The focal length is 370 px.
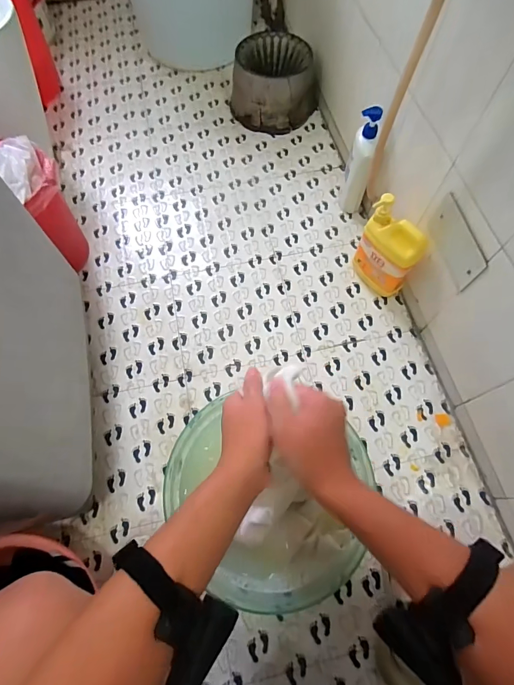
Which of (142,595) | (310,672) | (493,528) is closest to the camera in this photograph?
(142,595)

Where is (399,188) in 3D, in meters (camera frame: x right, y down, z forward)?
(0.342, -0.370, 0.880)

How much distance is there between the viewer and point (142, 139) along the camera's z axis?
121.8 cm

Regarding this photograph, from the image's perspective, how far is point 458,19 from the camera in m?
0.61

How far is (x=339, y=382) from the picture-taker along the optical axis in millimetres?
891

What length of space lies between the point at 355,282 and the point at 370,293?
0.05 metres

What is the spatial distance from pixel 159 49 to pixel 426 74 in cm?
113.1

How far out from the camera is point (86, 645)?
0.783 ft

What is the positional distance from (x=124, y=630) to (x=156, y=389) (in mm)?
660

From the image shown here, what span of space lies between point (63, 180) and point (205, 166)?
44.8cm

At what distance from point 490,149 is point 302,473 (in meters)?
0.61

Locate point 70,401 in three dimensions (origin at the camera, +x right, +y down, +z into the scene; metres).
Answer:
(-0.364, 0.115, 0.714)

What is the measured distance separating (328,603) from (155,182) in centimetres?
119.0

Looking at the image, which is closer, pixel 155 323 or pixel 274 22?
pixel 155 323

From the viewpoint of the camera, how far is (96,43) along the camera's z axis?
1.43 meters

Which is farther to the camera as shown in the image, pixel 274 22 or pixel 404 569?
pixel 274 22

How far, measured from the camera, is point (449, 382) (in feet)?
2.87

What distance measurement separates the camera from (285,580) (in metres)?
0.56

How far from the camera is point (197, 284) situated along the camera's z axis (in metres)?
1.00

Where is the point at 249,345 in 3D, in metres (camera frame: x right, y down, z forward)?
(-0.018, 0.009, 0.932)

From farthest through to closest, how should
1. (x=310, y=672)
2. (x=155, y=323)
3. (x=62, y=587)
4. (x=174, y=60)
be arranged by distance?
1. (x=174, y=60)
2. (x=155, y=323)
3. (x=310, y=672)
4. (x=62, y=587)

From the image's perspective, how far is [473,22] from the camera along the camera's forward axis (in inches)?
22.92

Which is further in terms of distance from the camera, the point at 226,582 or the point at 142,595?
the point at 226,582
